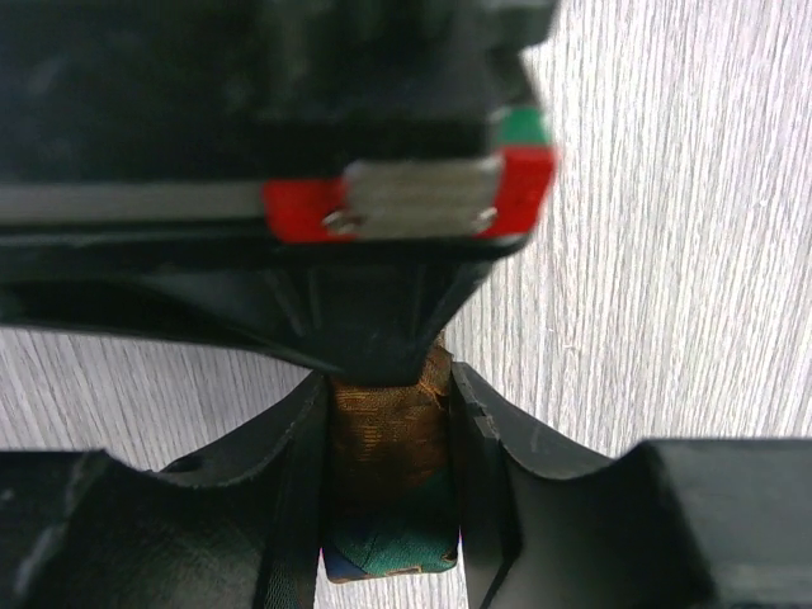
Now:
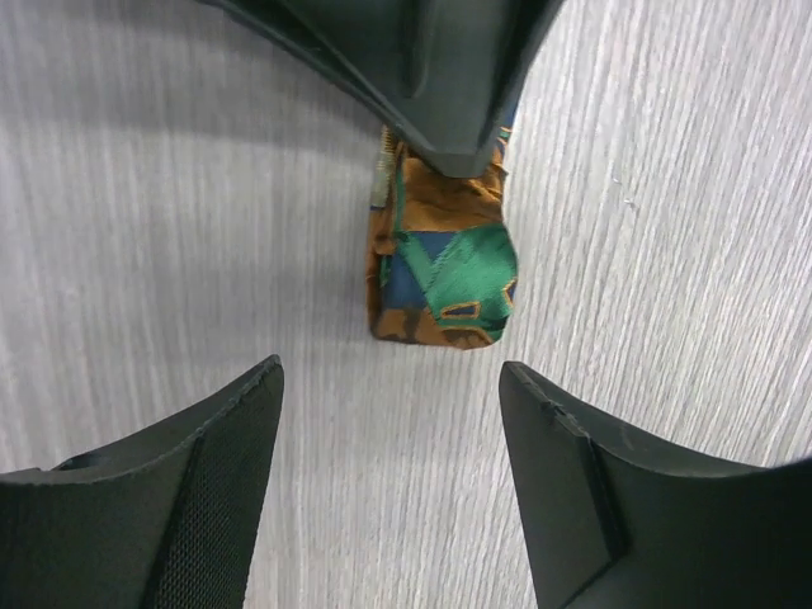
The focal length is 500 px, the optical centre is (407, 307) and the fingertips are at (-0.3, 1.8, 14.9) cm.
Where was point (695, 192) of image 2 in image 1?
[636, 325]
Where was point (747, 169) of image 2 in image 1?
[686, 293]
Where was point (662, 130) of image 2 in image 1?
[590, 277]
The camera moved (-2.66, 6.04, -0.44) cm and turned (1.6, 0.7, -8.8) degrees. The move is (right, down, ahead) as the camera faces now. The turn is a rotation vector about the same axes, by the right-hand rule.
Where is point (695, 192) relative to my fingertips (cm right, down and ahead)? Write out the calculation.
Match in image 1: (636, 325)
Lens distortion: small
Without the rotation = (636, 325) rotated by (-1.6, -0.7, 8.8) degrees = (623, 373)
Parallax in y = 373 - 192 = 181 px
Pixels from centre = 373 - 307 = 66 px
Depth = (focal length * move down - pixels from centre * move ahead) / parallax = (500 * 6.04 - 66 * (-0.44)) / 181 = (3020 - (-29.04)) / 181 = 3049.04 / 181 = 16.8 cm
Right of the camera ~ 9.8 cm
Down from the camera ~ -3.9 cm
Offset = (right, down, depth) - fingertips = (9.8, -3.9, 16.8) - (-0.3, 1.8, 14.9) = (10.1, -5.7, 1.9) cm
Would closing now pinch that exact spot? no
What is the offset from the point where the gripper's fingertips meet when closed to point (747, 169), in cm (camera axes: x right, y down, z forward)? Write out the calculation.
Match in image 1: (686, 293)
Lens distortion: small
Without the rotation = (686, 293) rotated by (-1.6, -0.7, 8.8) degrees = (676, 349)
Parallax in y = 349 - 169 = 180 px
Pixels from centre = 349 - 307 = 42 px
Depth = (focal length * move down - pixels from centre * move ahead) / parallax = (500 * 6.04 - 42 * (-0.44)) / 180 = (3020 - (-18.48)) / 180 = 3038.48 / 180 = 16.9 cm
Right of the camera ~ 11.7 cm
Down from the camera ~ -4.7 cm
Offset = (right, down, depth) - fingertips = (11.7, -4.7, 16.9) - (-0.3, 1.8, 14.9) = (12.0, -6.5, 2.0) cm
Would closing now pinch that exact spot? no
